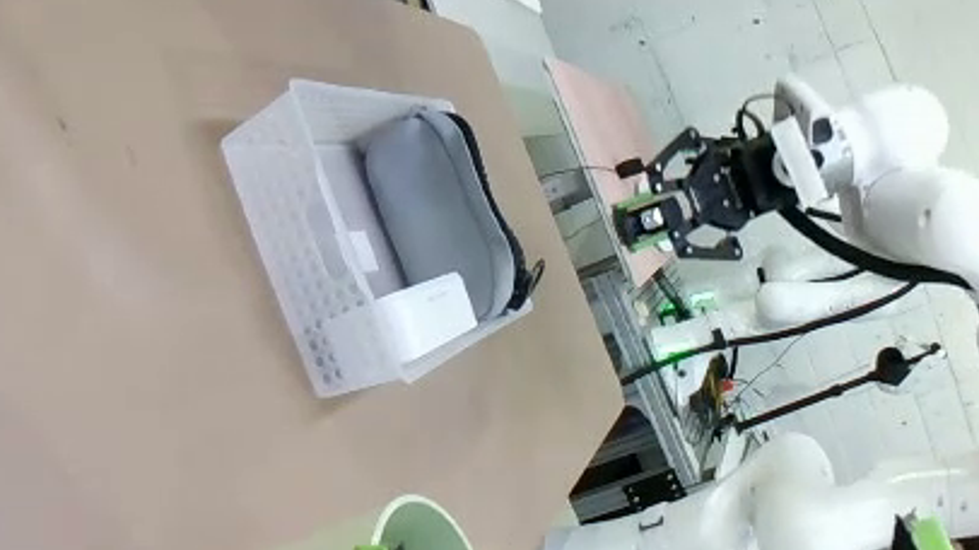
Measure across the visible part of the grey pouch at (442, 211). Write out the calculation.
Physical span ≈ 18.9 cm
Edge pixels: (395, 120), (496, 315)
Span in the image = √((496 - 395)² + (315 - 120)²) = 220 px
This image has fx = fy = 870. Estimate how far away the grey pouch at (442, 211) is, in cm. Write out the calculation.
Distance from the camera = focal length · physical span / span in the image = 870 · 18.9 / 220 = 74.7 cm
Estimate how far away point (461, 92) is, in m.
1.057
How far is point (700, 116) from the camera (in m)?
3.317
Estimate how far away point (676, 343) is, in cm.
219.4
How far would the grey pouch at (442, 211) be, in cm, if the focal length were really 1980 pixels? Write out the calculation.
Distance from the camera = focal length · physical span / span in the image = 1980 · 18.9 / 220 = 170.1 cm
